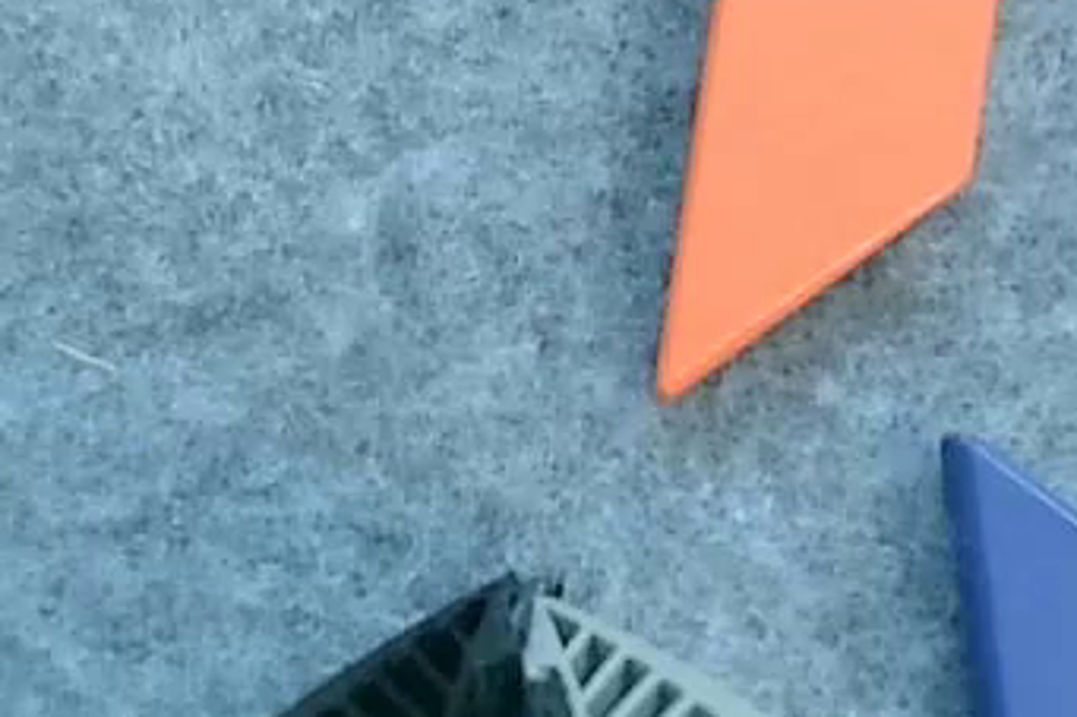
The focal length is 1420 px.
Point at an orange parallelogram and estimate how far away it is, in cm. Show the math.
Position in the image: (854, 4)
Endpoints: (710, 17), (988, 58)
Span in the image = √((988 − 710)² + (58 − 17)²) = 281 px
Actual span ≈ 2.5 cm
Distance from the camera = focal length × actual span / span in the image = 1420 × 2.5 / 281 = 12.6 cm
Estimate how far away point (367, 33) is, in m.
0.136
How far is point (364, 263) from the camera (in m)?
0.134
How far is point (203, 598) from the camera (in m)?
0.132
